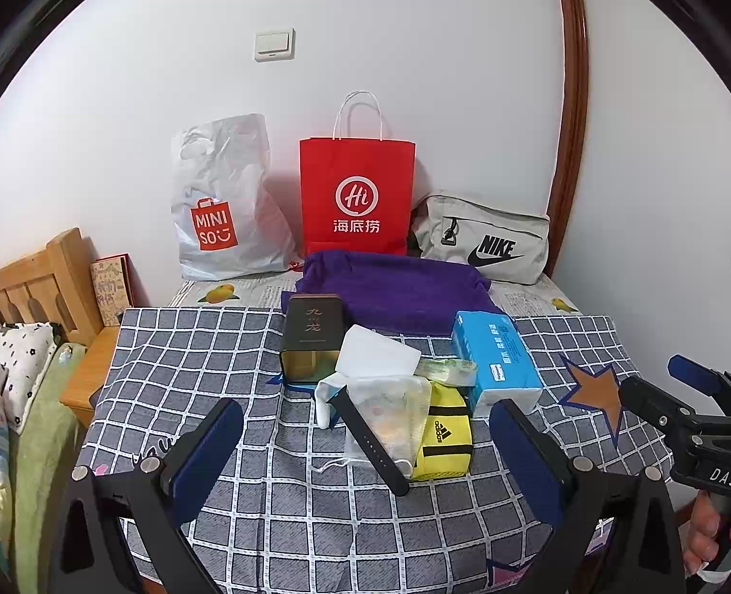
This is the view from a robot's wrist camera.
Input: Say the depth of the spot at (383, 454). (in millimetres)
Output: 267
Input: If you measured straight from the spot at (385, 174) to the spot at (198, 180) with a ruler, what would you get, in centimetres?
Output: 35.3
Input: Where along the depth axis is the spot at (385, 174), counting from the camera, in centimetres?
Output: 54.8
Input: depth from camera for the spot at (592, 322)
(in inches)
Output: 19.0
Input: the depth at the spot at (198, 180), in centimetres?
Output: 43.0
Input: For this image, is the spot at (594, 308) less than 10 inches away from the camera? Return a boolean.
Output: false
